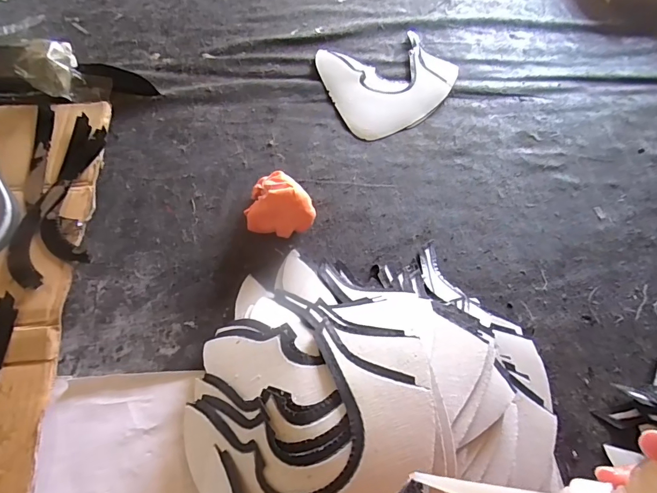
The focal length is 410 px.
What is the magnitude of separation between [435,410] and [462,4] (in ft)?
2.399

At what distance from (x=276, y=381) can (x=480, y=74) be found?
0.548 meters

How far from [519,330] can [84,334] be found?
0.390 meters

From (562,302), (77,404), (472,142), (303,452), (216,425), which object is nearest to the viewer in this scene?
(303,452)

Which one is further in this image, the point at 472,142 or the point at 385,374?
the point at 472,142

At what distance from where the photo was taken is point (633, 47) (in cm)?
69.5

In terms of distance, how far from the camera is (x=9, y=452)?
0.993 feet

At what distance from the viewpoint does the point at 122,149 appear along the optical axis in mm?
484

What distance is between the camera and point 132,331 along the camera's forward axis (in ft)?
1.190

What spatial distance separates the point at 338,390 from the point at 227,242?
20.6 cm

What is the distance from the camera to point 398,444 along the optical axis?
0.840 ft

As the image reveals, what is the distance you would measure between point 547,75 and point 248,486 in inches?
26.47

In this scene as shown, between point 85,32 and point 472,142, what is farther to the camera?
point 85,32

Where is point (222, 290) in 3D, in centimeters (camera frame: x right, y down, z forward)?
(-10.1, 4.2, 38.7)

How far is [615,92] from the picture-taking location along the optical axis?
24.33 inches

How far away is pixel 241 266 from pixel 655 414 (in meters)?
0.382

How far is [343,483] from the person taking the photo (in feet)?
0.827

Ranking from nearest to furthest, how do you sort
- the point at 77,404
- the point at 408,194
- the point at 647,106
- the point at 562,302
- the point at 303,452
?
the point at 303,452 → the point at 77,404 → the point at 562,302 → the point at 408,194 → the point at 647,106

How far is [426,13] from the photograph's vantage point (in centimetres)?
69.4

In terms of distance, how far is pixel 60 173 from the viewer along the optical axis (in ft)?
1.465

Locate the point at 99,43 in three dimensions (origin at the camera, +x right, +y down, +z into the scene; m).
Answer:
(-0.336, -0.298, 0.597)

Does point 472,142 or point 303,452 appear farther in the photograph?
point 472,142

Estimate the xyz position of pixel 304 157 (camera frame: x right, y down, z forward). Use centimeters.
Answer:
(-2.9, -10.7, 49.2)
